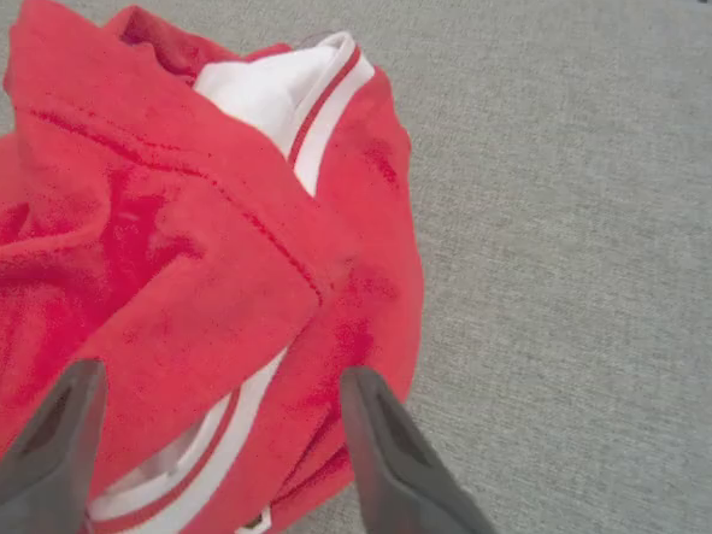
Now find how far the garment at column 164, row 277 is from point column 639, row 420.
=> ~5.7 in
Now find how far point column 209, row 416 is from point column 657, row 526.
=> ~5.0 in
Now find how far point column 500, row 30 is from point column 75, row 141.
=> ~8.6 in
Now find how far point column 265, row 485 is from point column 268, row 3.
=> ~9.3 in
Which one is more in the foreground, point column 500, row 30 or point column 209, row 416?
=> Point column 209, row 416 is the nearer one.
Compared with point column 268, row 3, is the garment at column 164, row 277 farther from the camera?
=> No
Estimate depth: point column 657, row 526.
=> I'd estimate 6.8 in.
